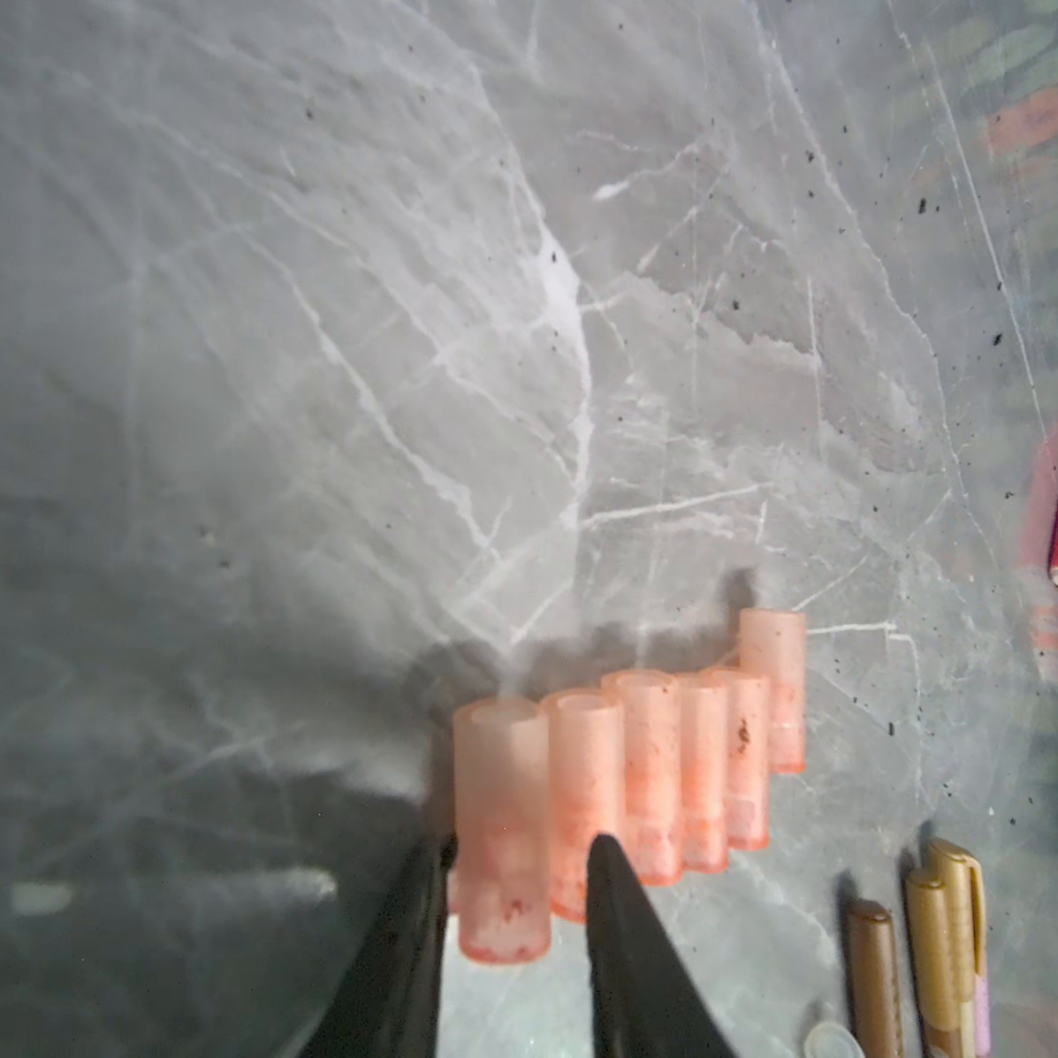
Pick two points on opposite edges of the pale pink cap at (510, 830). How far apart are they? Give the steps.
Actual size ≈ 1.4 cm
Opposite edges: (457, 831), (548, 830)
Apparent size = sqrt((548 - 457)^2 + (831 - 830)^2) = 91 px
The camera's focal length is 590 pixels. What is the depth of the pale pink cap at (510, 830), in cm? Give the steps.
Depth = focal length * actual size / apparent size = 590 * 1.4 / 91 = 9.1 cm
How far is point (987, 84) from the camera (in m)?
0.269
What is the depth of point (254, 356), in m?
0.081
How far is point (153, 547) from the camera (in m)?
0.074
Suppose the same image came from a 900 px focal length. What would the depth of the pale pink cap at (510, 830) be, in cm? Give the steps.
Depth = focal length * actual size / apparent size = 900 * 1.4 / 91 = 13.8 cm
